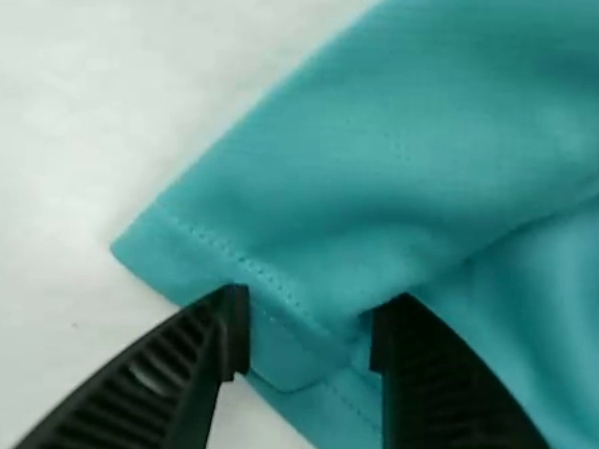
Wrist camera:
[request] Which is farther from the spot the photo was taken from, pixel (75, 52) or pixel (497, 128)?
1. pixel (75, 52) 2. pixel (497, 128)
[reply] 1. pixel (75, 52)
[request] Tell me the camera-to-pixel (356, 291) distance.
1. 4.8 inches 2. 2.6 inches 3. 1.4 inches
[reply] 1. 4.8 inches
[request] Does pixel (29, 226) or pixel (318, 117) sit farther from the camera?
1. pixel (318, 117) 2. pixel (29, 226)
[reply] 2. pixel (29, 226)
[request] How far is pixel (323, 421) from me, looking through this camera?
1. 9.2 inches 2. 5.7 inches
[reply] 2. 5.7 inches
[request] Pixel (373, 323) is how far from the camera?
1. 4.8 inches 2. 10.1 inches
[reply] 1. 4.8 inches
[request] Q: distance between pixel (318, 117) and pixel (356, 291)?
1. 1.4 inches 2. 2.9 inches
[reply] 1. 1.4 inches
